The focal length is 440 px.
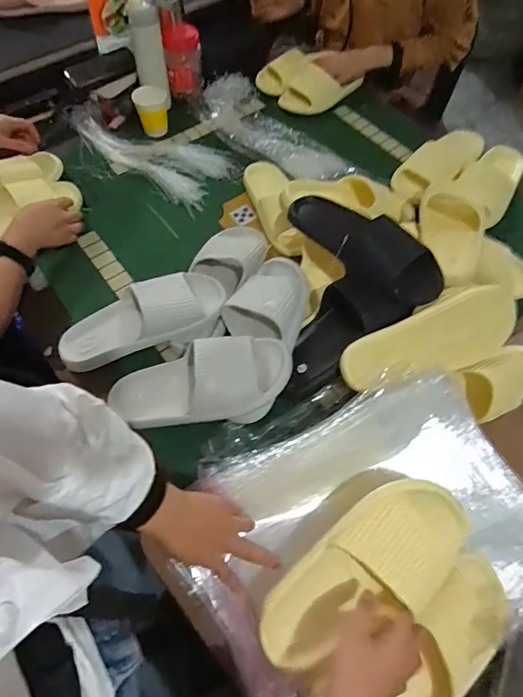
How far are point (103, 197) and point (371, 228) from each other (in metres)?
0.554

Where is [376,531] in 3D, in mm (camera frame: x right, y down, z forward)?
(129, 205, 502)

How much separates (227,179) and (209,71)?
0.972 ft

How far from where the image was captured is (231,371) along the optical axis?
0.602 metres

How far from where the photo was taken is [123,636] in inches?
14.58

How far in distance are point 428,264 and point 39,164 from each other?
0.737 meters

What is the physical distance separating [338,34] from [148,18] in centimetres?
44.2

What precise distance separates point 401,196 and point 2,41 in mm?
978

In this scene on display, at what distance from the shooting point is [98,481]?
1.153ft

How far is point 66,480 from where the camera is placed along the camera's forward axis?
0.338 metres

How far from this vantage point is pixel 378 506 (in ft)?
1.671

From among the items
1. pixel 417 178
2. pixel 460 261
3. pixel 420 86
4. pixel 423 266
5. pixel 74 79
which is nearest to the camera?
pixel 423 266

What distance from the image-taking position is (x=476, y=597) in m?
0.493

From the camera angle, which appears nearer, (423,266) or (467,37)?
(423,266)

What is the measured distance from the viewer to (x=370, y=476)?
58.2 centimetres

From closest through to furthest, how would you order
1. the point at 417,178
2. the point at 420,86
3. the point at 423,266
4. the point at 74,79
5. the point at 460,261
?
the point at 423,266
the point at 460,261
the point at 417,178
the point at 74,79
the point at 420,86

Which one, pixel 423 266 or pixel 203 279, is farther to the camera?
pixel 203 279

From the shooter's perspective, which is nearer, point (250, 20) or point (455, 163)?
point (455, 163)

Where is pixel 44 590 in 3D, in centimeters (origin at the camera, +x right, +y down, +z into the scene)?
(-10.6, 11.8, 22.0)

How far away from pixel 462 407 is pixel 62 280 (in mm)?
667

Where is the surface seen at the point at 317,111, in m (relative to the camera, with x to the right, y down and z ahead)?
(0.128, -0.540, 0.986)

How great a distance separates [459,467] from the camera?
0.590 meters

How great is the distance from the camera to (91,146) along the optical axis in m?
0.916
